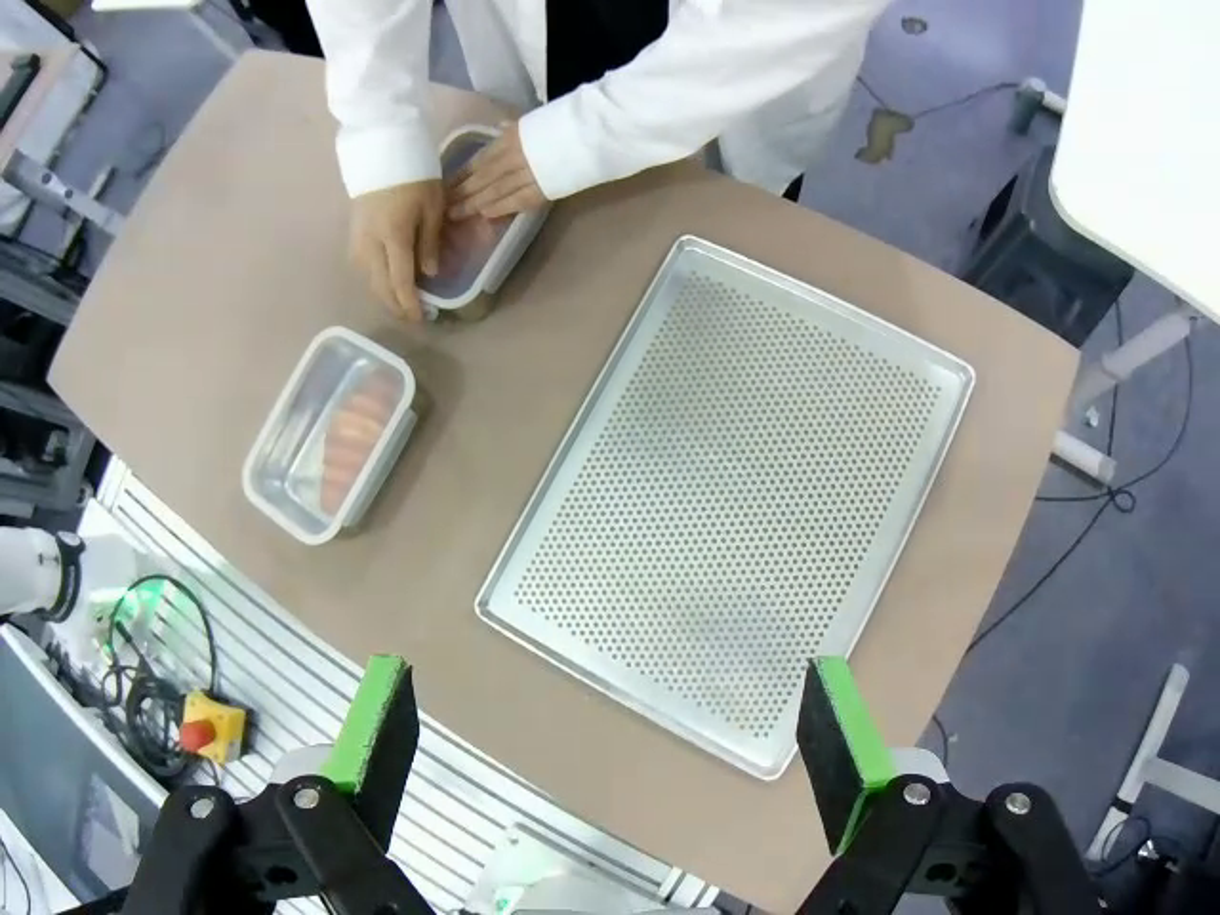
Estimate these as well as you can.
Input: Quick one: is the perforated metal tray under 190 millimeters wide?
Output: no
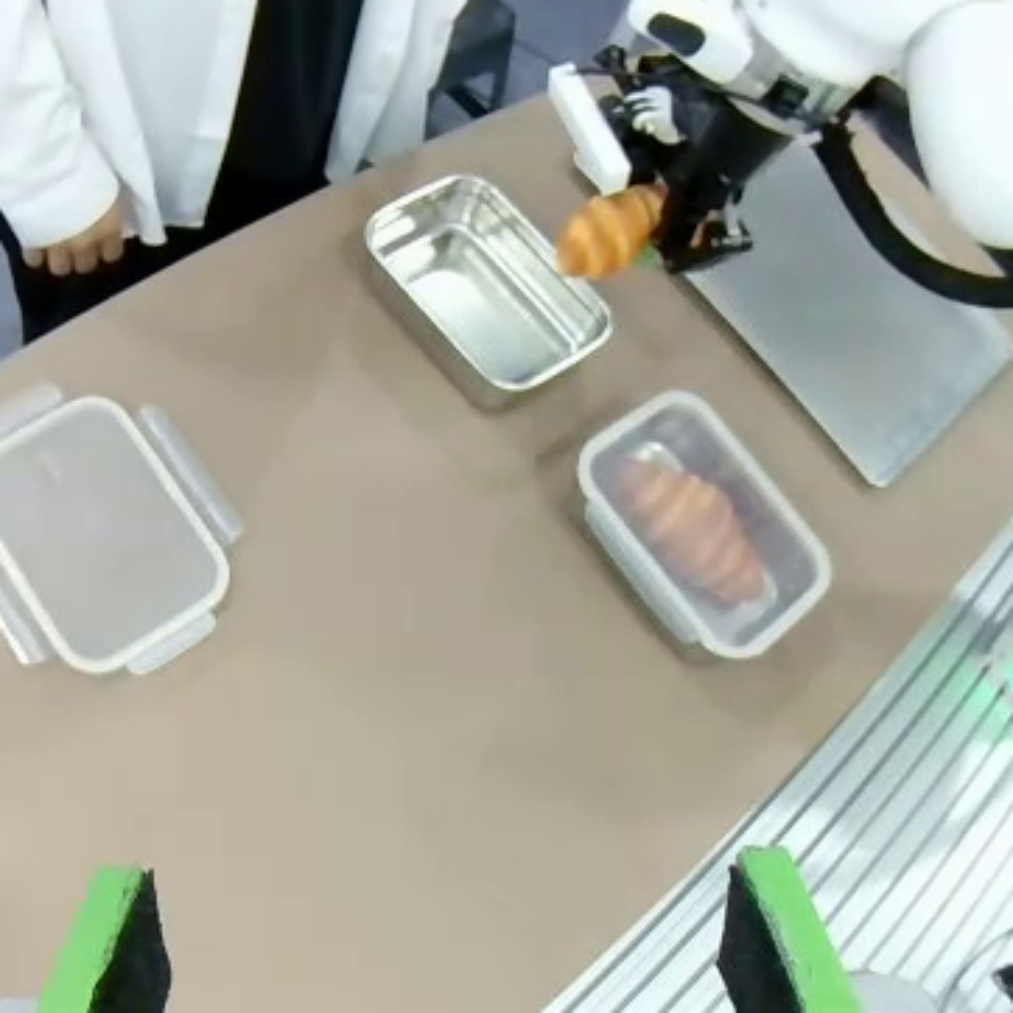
Input: Quick one: is the container at column 465, row 272 under 90 millimeters wide?
Output: no
